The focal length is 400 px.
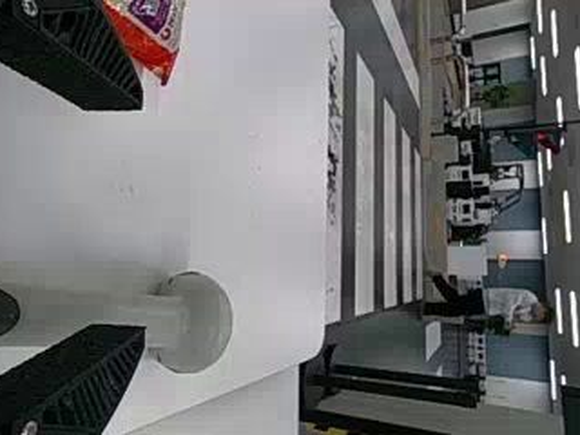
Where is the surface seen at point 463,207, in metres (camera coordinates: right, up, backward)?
(3.759, 0.216, -8.526)

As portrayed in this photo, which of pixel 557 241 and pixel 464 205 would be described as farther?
pixel 557 241

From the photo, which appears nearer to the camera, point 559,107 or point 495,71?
point 559,107

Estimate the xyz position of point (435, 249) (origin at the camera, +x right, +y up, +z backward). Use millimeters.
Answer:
(2539, -554, -6845)

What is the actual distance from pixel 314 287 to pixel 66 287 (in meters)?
0.376

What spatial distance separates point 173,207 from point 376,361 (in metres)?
3.643

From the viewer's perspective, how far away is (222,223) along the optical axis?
0.382 meters

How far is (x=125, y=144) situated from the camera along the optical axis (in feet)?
0.932

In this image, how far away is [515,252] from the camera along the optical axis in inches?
525.33

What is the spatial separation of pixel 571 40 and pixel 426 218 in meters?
5.024

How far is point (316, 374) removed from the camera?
2.312m

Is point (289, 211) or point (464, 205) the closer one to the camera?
point (289, 211)

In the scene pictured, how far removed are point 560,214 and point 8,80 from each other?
1186.8 centimetres

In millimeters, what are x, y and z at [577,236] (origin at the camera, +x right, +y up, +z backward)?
(6052, -403, -8218)

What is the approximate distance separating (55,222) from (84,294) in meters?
0.056

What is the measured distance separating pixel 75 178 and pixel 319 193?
0.395 metres

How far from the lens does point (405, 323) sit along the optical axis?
474.7 centimetres

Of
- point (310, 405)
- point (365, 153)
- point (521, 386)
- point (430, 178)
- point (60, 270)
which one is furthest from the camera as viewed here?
point (521, 386)

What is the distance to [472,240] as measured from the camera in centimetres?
966.8

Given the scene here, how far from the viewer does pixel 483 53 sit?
1357.7 centimetres

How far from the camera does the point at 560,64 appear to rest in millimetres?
8846

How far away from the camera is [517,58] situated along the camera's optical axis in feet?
42.917

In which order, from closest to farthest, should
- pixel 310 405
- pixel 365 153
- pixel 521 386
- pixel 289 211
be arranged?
pixel 289 211, pixel 310 405, pixel 365 153, pixel 521 386
